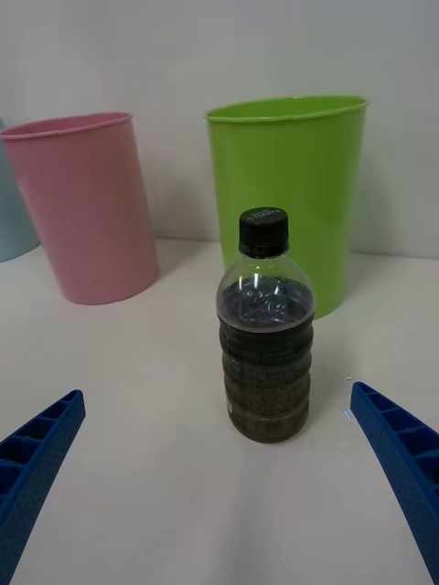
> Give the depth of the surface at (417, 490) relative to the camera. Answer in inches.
3.5 in
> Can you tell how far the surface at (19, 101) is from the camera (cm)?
62.4 cm
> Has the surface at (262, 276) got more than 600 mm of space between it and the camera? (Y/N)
N
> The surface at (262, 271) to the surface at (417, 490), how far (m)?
0.154 m
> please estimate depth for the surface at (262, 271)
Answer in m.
0.227 m
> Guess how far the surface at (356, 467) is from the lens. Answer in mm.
267 mm
